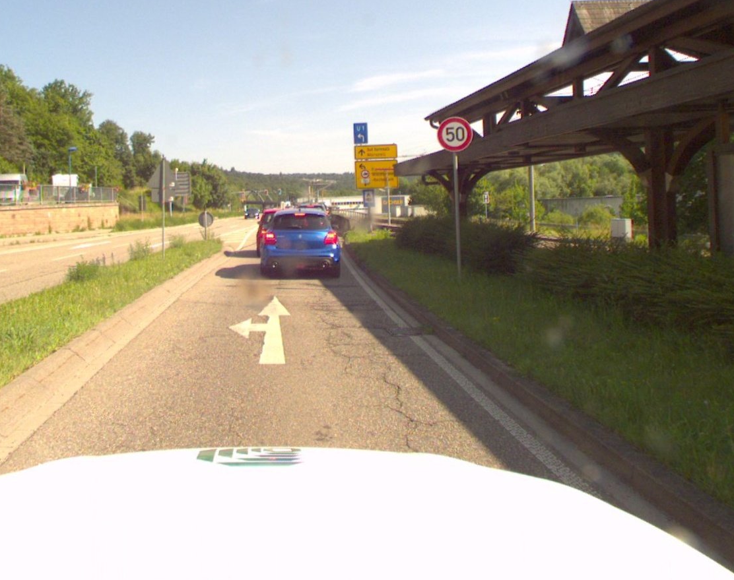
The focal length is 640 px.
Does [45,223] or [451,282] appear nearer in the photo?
[451,282]

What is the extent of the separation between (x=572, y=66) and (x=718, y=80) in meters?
6.75

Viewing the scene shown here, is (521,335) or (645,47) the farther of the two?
(645,47)

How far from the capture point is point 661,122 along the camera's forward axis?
1154 centimetres

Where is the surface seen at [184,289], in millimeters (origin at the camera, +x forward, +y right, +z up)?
(11339, -3371, -5)

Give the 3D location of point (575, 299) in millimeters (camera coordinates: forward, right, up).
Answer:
(8767, 2476, -70)

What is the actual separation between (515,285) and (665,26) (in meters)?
4.83

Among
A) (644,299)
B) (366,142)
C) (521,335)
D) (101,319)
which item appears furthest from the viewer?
(366,142)

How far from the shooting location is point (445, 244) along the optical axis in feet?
53.2

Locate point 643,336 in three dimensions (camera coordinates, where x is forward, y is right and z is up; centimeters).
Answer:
(711, 262, -40)

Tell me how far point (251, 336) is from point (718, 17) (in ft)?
27.8

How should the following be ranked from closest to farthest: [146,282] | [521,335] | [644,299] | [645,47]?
[521,335] < [644,299] < [146,282] < [645,47]

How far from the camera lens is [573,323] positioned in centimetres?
782

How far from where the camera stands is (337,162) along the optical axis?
27.2m

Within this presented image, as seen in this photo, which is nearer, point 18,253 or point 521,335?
point 521,335

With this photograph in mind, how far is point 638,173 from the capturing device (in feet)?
38.6

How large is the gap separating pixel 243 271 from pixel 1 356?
30.7ft

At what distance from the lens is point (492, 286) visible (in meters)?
10.5

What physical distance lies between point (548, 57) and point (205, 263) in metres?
8.91

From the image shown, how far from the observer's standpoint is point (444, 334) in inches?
303

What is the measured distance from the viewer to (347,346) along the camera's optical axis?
702 cm

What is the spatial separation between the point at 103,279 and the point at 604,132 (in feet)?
29.1

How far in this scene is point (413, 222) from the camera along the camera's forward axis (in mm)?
19245
